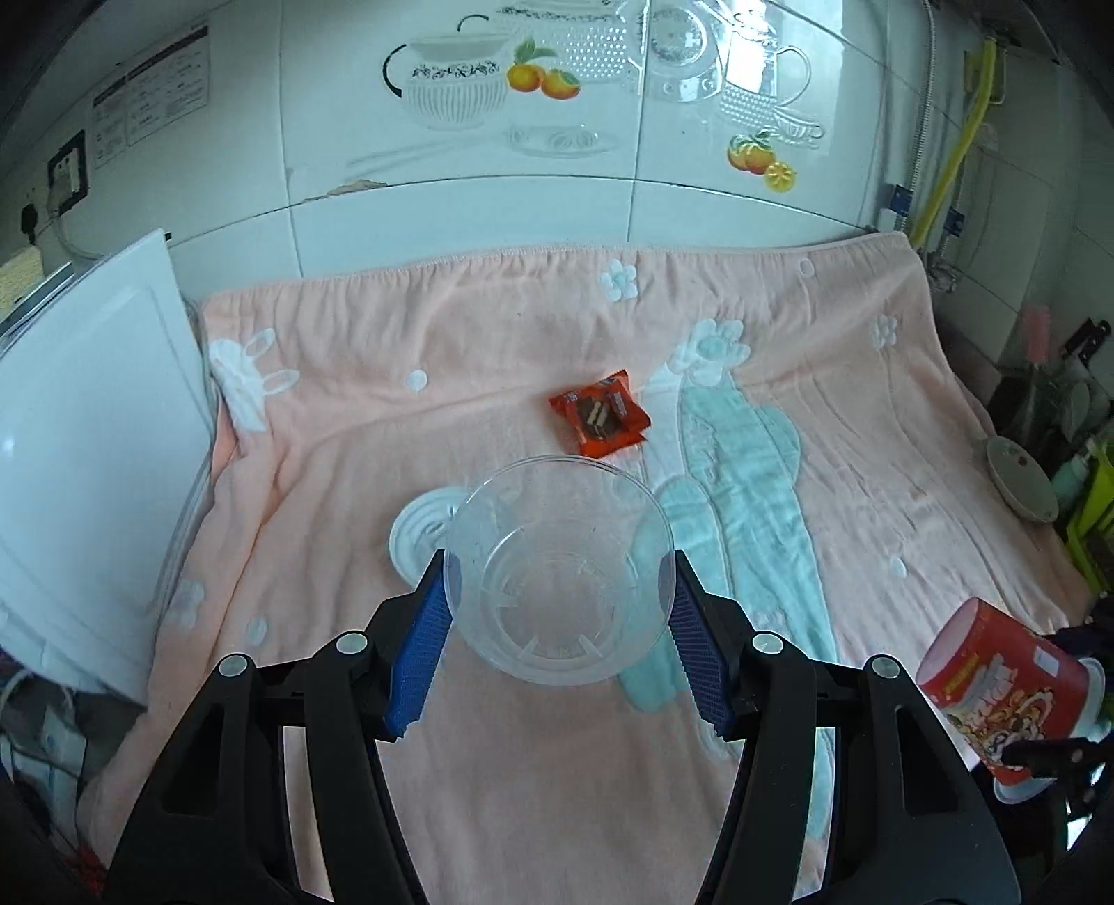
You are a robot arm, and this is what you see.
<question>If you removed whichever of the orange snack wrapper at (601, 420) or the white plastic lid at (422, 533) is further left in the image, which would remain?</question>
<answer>the orange snack wrapper</answer>
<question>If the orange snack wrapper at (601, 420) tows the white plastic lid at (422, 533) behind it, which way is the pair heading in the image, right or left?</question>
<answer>right</answer>
